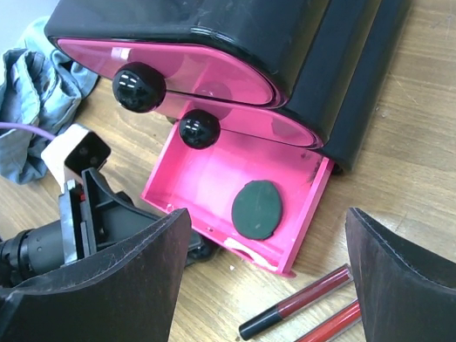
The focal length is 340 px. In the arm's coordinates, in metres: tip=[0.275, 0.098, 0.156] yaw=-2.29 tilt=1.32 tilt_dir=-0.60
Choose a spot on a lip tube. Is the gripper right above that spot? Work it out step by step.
Lip tube: at (300, 300)
Spot straight below the gripper: (351, 264)
Error right in the image ≈ -0.040 m
Error up in the image ≈ -0.026 m
Image right, in the arm's axes = (cos(yaw), sin(yaw)) = (cos(-2.29), sin(-2.29)) = (-0.659, -0.752)
Image up, in the arm's axes = (-sin(yaw), cos(yaw)) = (0.752, -0.659)
Move = error right * image right + error up * image up = -0.040 * (-0.659, -0.752) + (-0.026) * (0.752, -0.659) = (0.007, 0.047) m
Target = tip + move = (0.275, 0.098) + (0.007, 0.047) = (0.282, 0.145) m
Length of the move = sqrt(0.007^2 + 0.047^2) = 0.048 m
Lined up (within 0.02 m)? 0.048 >= 0.02, so no
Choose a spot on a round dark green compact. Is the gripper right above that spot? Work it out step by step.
Round dark green compact: at (257, 204)
Spot straight below the gripper: (351, 264)
Error right in the image ≈ -0.073 m
Error up in the image ≈ 0.054 m
Image right, in the arm's axes = (cos(yaw), sin(yaw)) = (cos(-2.29), sin(-2.29)) = (-0.659, -0.752)
Image up, in the arm's axes = (-sin(yaw), cos(yaw)) = (0.752, -0.659)
Move = error right * image right + error up * image up = -0.073 * (-0.659, -0.752) + 0.054 * (0.752, -0.659) = (0.089, 0.019) m
Target = tip + move = (0.275, 0.098) + (0.089, 0.019) = (0.364, 0.117) m
Length of the move = sqrt(0.089^2 + 0.019^2) = 0.091 m
Lined up (within 0.02 m)? 0.091 >= 0.02, so no
